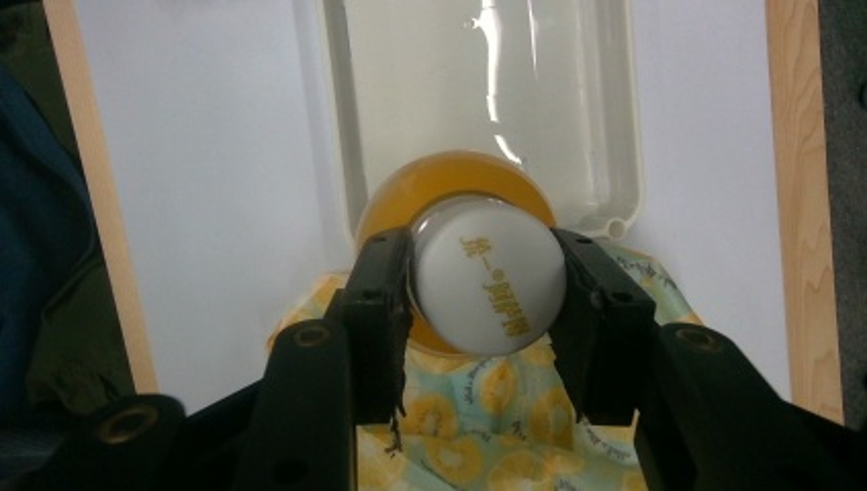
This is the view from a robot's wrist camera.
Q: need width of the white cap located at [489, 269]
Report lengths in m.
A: 0.031
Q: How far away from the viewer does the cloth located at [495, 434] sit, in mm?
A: 315
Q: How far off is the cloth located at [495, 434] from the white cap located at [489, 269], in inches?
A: 10.3
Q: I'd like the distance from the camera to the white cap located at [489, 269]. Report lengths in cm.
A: 9.0
